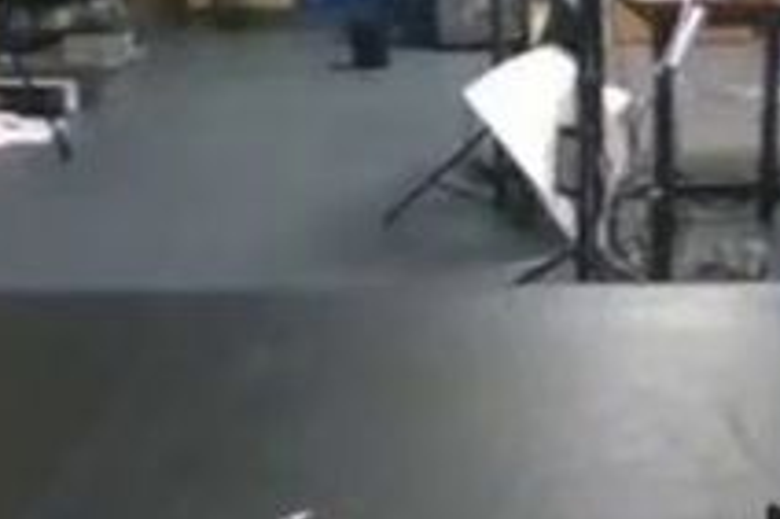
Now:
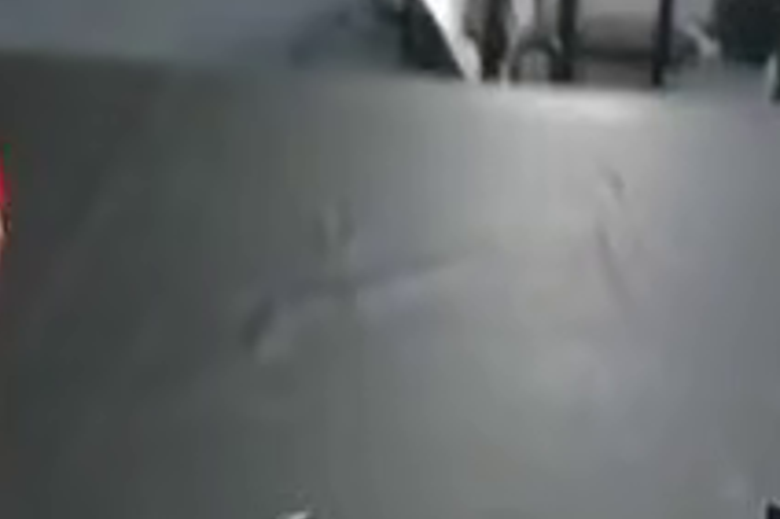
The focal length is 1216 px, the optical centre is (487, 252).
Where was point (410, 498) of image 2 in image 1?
out of view
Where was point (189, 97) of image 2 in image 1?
[183, 343]
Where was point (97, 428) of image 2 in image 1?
out of view
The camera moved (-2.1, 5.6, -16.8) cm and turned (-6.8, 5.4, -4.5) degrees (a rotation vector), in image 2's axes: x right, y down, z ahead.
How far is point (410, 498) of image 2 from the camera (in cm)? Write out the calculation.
Same point in image 1: out of view, so can't triangulate
Depth ~ 40.3 cm
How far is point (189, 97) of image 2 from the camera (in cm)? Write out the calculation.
Same point in image 1: (183, 343)
Lens distortion: small
Without the rotation = (183, 343) rotated by (6.8, -5.4, 4.5) degrees = (57, 170)
Shift in x = 57 - 189 = -132 px
Pixels from centre = 57 - 487 = -430 px
Depth = (focal length * move right - pixels from centre * move ahead) / shift = (1216 * (-2.1) - (-430) * (-16.8)) / (-132) = (-2553.6 - 7224) / (-132) = -9777.6 / (-132) = 74.1 cm
